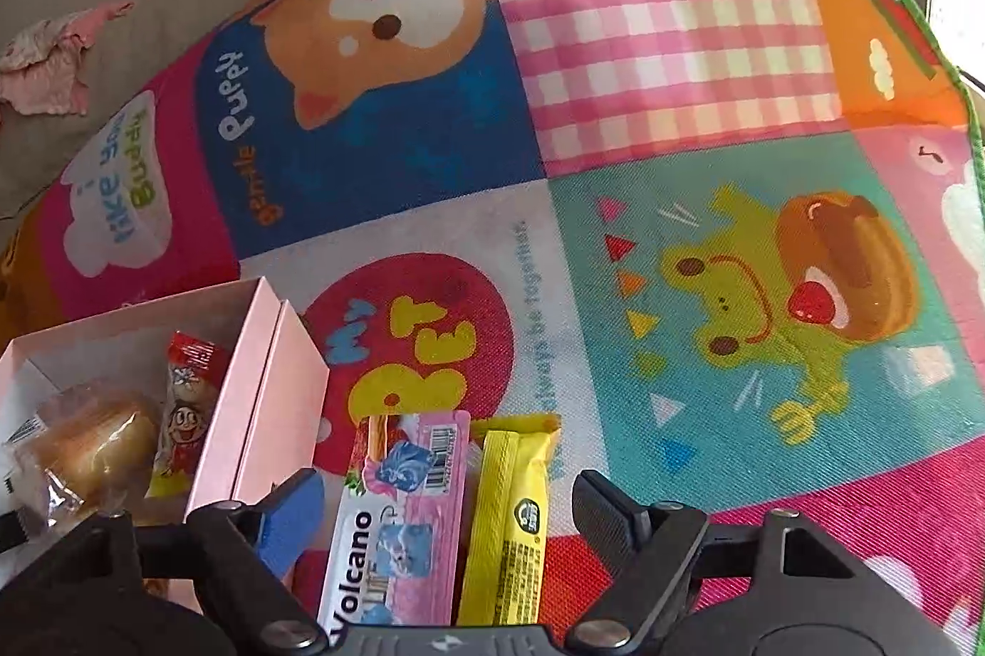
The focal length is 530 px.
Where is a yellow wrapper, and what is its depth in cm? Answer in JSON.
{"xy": [508, 528], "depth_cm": 16.7}
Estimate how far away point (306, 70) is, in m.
0.271
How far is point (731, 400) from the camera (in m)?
0.195
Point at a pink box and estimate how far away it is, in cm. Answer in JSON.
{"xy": [267, 416], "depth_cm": 19.3}
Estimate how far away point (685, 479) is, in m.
0.181
